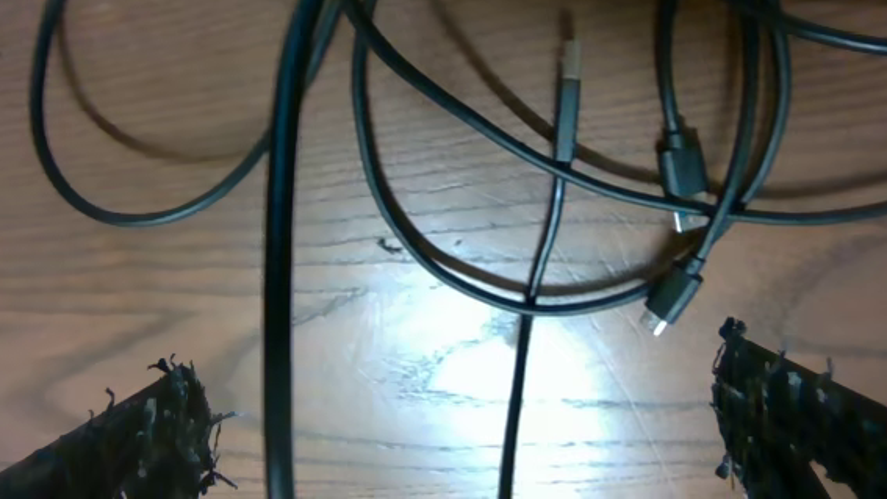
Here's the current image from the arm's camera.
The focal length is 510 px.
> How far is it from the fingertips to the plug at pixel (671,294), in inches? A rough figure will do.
5in
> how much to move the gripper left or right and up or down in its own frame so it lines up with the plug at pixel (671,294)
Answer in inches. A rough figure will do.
3in right, then 1in down
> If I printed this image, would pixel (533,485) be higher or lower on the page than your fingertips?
lower
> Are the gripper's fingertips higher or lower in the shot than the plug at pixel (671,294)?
lower
